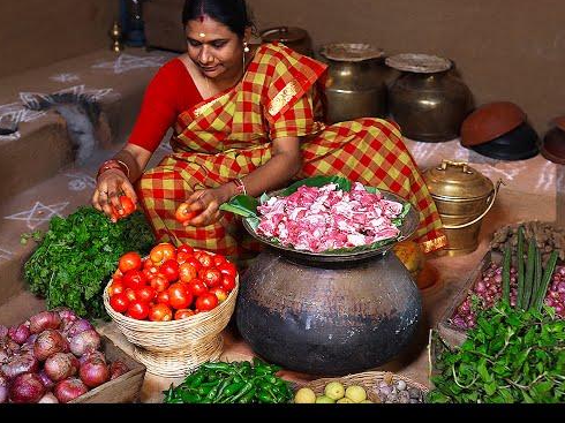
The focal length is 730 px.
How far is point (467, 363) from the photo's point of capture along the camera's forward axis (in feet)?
8.48

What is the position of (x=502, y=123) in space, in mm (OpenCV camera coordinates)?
(1482, -591, 4876)

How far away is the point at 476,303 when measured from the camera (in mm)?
3095

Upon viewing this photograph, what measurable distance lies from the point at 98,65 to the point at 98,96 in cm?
78

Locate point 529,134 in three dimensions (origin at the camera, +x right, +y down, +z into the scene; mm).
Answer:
(1706, -533, 4979)

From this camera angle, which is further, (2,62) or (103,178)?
(2,62)

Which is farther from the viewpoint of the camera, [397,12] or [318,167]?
[397,12]

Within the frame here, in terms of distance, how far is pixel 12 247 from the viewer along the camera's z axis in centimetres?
366

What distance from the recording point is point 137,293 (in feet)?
9.76

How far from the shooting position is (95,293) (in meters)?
3.34

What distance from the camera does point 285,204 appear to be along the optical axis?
308 cm

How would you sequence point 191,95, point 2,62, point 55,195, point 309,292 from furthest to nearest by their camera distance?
point 2,62 → point 55,195 → point 191,95 → point 309,292

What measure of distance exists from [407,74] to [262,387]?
10.4ft

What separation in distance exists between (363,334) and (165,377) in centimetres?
89

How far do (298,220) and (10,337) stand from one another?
4.10 ft

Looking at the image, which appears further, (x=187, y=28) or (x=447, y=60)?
(x=447, y=60)

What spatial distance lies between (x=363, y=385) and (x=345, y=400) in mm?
136

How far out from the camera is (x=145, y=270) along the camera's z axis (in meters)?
3.11

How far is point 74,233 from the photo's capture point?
3445 millimetres

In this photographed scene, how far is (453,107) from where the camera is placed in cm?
512

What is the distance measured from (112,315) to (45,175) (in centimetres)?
177

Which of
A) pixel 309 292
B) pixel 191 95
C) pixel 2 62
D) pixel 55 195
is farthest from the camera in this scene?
pixel 2 62

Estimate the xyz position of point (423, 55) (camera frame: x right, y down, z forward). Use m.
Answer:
(1.05, -1.16, 5.40)
